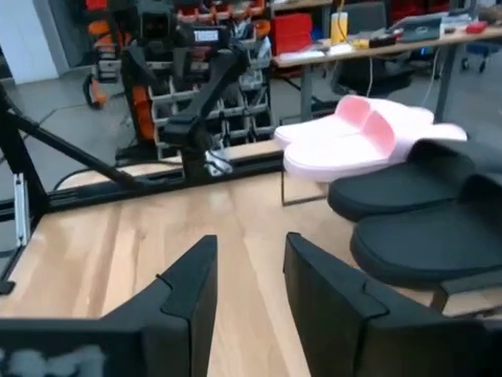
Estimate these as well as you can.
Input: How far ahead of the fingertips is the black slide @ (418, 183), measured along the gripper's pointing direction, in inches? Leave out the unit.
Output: 9.9
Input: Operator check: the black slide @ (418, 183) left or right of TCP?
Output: right
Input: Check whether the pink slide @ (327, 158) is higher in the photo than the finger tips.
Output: yes
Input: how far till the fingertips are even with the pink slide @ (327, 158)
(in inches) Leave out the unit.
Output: 13.0
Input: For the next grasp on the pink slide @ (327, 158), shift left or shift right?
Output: right
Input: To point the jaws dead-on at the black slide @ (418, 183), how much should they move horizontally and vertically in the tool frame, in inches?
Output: right: 8.3, down: 2.6
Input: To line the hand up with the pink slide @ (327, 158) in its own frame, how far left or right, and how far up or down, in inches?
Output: right: 5.2, down: 2.3
